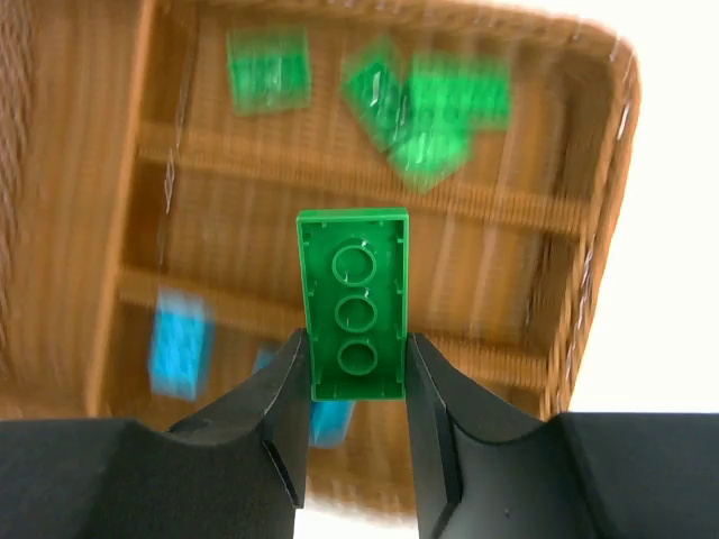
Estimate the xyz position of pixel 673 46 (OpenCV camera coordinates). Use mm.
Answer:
(193, -144, 275)

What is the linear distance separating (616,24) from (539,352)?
21.3 centimetres

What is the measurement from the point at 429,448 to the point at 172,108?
277 mm

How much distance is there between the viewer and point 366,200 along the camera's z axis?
0.29m

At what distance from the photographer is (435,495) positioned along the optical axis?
0.08m

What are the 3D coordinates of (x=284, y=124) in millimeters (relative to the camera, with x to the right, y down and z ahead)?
(-55, -100, 293)

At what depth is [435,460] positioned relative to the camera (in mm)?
77

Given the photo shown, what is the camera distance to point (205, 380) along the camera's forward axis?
31.1cm

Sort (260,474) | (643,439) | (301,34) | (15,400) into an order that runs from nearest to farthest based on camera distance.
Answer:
(643,439)
(260,474)
(301,34)
(15,400)

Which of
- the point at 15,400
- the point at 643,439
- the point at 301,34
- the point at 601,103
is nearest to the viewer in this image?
the point at 643,439

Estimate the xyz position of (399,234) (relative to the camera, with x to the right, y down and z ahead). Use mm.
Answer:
(9, -11, 124)

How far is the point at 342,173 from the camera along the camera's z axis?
0.27 meters

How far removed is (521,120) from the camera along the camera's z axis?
28.2cm

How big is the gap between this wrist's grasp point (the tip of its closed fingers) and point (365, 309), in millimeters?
20

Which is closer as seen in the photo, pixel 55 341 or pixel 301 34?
pixel 301 34

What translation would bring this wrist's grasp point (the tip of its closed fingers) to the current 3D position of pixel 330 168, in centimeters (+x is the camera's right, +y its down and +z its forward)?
(-1.9, -8.5, 11.5)

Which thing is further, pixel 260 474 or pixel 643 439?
pixel 260 474

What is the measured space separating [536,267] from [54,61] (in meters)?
0.35

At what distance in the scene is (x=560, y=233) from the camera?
26.2 cm

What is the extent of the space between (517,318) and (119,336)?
0.838 ft

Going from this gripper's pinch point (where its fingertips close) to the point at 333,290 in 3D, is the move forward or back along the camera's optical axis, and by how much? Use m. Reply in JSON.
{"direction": "back", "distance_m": 0.018}

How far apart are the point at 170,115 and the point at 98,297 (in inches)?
5.46

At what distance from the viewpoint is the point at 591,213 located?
9.30 inches

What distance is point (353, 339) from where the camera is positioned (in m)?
0.13

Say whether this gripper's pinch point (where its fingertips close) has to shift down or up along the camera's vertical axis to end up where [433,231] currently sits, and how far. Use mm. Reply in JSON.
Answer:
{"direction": "up", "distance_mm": 50}

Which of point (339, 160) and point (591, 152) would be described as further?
point (339, 160)

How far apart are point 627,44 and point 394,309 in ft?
0.67
